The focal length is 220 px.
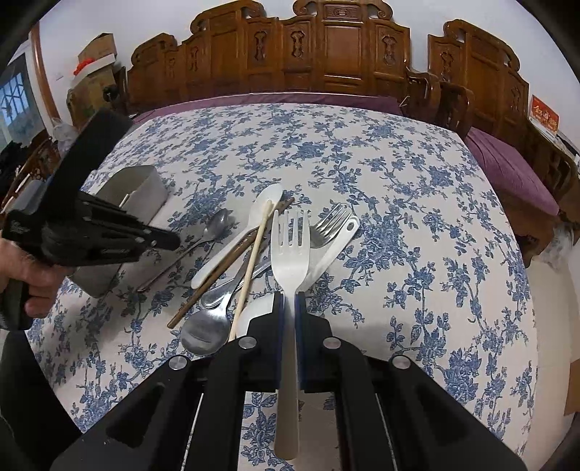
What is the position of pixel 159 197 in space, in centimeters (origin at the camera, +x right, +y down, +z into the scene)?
(-19.5, -7.1, 29.3)

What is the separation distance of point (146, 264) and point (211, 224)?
0.322 ft

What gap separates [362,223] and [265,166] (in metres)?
0.180

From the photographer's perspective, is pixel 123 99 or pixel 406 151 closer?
pixel 406 151

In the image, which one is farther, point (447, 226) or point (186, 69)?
point (186, 69)

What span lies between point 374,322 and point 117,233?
22.2 cm

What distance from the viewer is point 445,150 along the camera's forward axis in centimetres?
36.0

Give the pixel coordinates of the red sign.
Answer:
(545, 118)

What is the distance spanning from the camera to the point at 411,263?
8.27 inches

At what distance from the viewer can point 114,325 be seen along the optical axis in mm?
186

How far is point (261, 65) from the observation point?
0.960 meters

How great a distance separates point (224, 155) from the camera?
37.3cm

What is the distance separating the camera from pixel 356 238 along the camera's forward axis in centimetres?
23.6

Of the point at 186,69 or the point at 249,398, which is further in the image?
the point at 186,69

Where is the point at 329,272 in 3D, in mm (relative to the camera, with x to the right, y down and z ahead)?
(40, 27, 213)

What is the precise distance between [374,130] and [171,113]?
4.076ft

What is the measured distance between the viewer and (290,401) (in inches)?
3.05

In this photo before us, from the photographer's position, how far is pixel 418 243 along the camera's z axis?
0.225m
